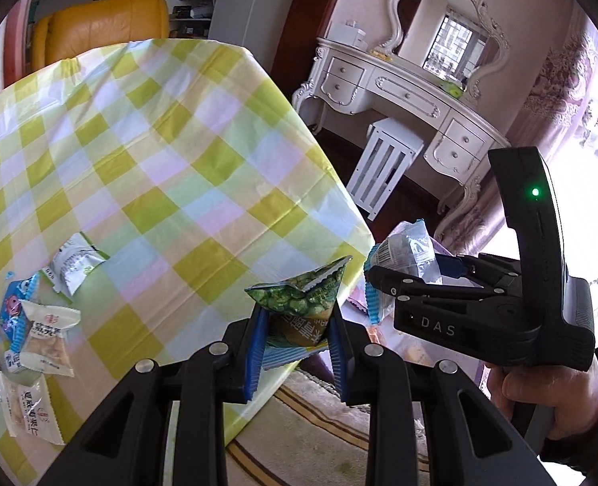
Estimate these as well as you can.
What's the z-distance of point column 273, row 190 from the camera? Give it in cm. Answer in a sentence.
Point column 273, row 190 appears at a camera distance of 31.5 centimeters.
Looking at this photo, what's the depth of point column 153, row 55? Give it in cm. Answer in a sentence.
Along the camera's viewing axis, point column 153, row 55 is 30.9 centimeters out.
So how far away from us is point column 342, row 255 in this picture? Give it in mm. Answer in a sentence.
Looking through the camera, point column 342, row 255 is about 289 millimeters away.
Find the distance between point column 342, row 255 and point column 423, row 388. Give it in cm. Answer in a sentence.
From point column 342, row 255 to point column 423, row 388 it is 23.1 centimeters.
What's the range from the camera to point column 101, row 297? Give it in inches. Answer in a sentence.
From where the picture was taken, point column 101, row 297 is about 6.8 inches away.
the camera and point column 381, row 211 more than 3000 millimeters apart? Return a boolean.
False
